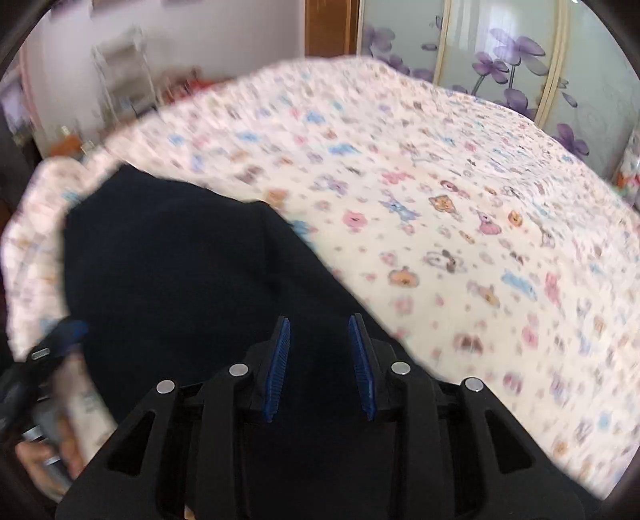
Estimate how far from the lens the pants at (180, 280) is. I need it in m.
about 0.19 m
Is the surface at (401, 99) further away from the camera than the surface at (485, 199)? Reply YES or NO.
YES
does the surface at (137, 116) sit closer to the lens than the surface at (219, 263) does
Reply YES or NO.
NO
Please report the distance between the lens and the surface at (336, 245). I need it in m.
about 0.25 m
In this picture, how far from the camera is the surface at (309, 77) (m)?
about 0.59 m
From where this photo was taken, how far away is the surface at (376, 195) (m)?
about 0.30 m
